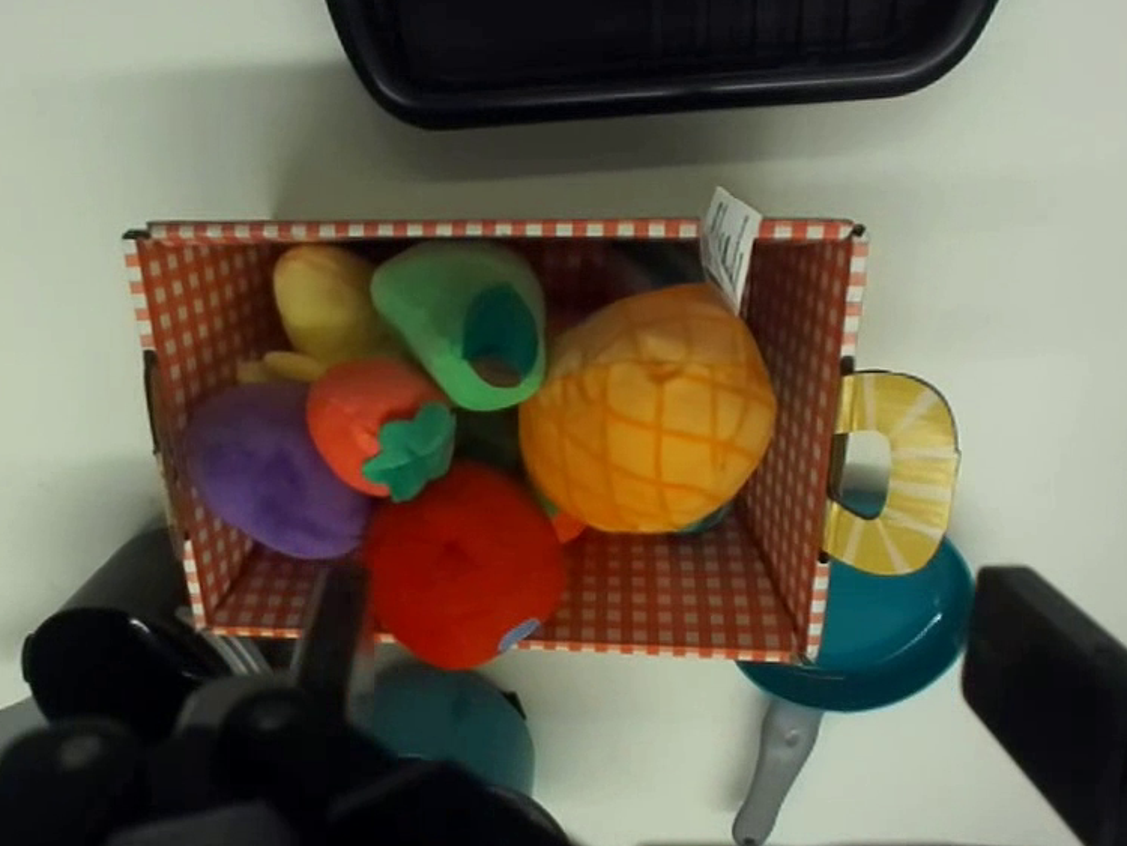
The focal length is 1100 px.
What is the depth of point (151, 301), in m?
0.427
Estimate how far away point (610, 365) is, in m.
0.371
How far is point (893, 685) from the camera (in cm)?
53.6
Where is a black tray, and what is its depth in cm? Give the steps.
Position in the image: (510, 18)
Endpoints: (335, 23), (983, 23)
Span in pixels = 983 − 335 = 648 px
True span ≈ 24.5 cm
Depth = focal length × true span / span in pixels = 1100 × 24.5 / 648 = 41.6 cm
